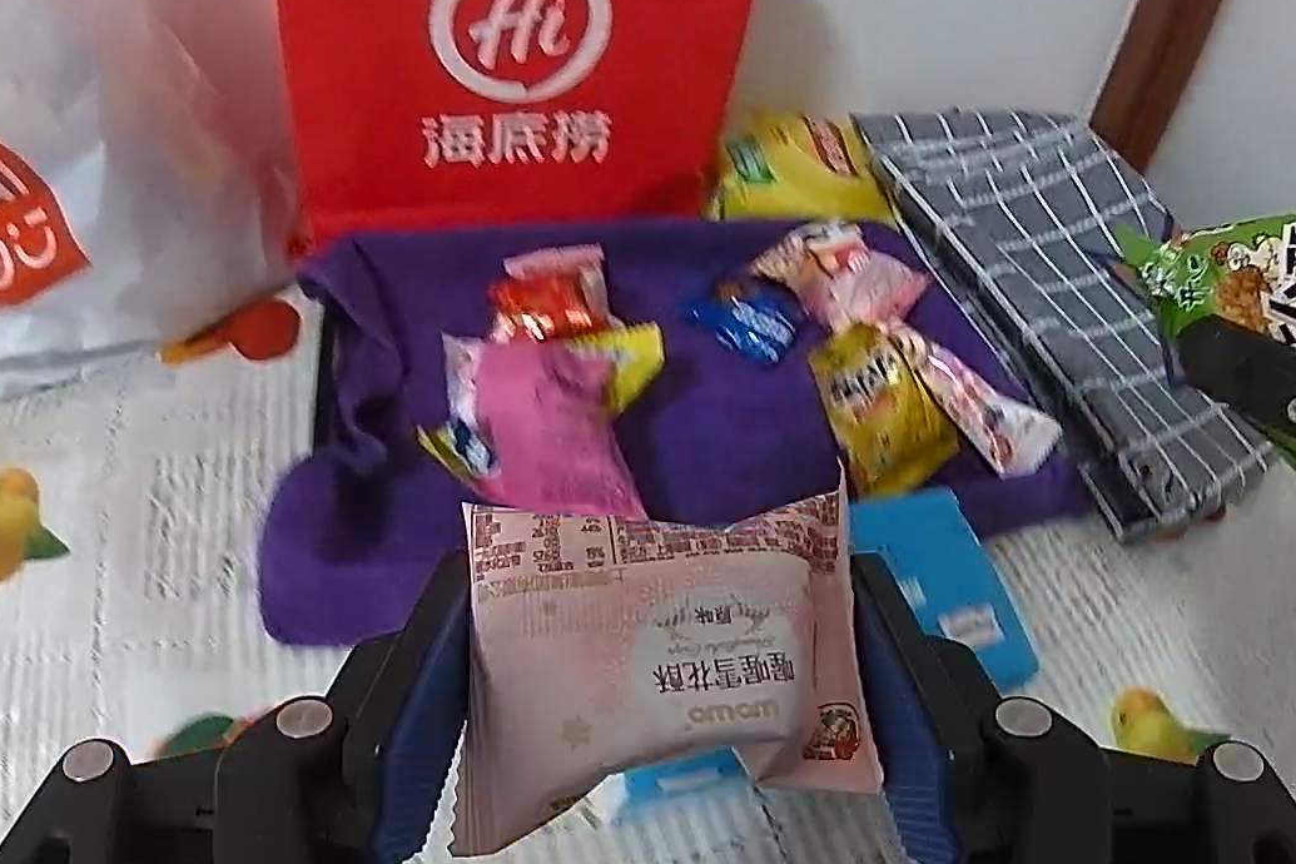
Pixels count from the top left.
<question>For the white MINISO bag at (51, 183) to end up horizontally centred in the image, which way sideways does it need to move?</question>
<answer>right</answer>
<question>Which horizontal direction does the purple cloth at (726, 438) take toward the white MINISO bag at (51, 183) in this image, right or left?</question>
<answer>left</answer>
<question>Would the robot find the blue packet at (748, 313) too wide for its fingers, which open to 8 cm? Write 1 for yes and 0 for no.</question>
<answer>0</answer>
